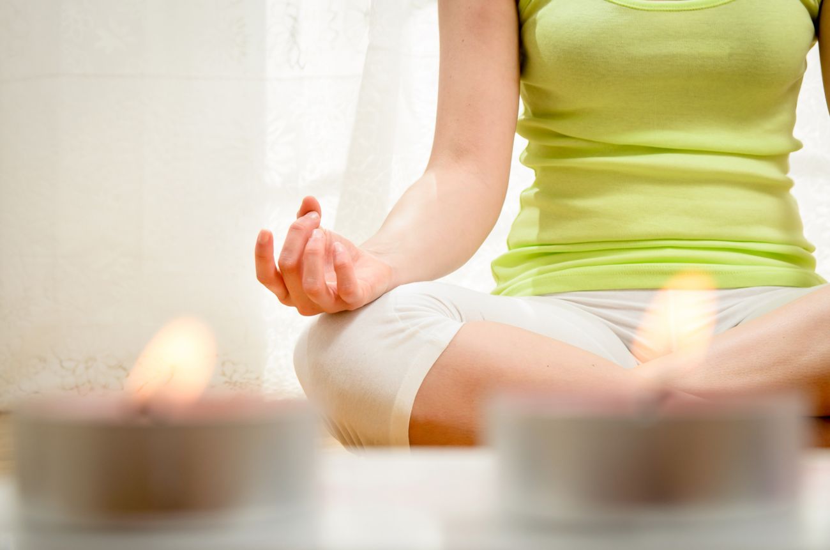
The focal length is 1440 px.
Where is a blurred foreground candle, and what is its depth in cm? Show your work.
Pixel: (645, 459)
Endpoints: (498, 459), (799, 459)
Size in pixels = 799 − 498 = 301 px
Actual size ≈ 3.8 cm
Distance = focal length × actual size ÷ size in pixels = 1440 × 3.8 ÷ 301 = 18.2 cm
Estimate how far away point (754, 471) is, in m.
0.18
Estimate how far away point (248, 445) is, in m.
0.18
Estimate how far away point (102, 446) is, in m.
0.18
